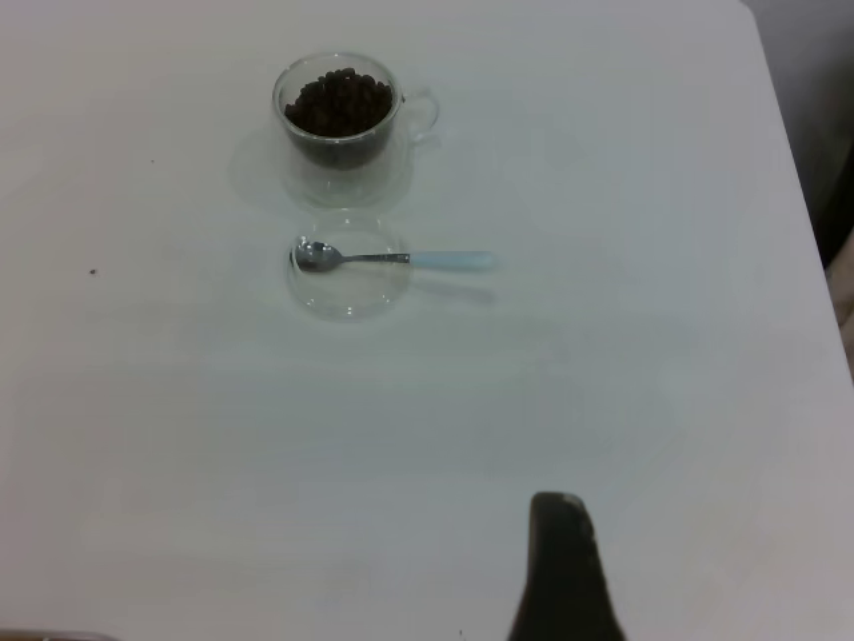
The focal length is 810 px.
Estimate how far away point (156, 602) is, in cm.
45.5
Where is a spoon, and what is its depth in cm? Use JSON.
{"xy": [315, 257], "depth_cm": 56.7}
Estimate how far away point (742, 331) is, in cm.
54.7
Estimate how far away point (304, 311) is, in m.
0.555
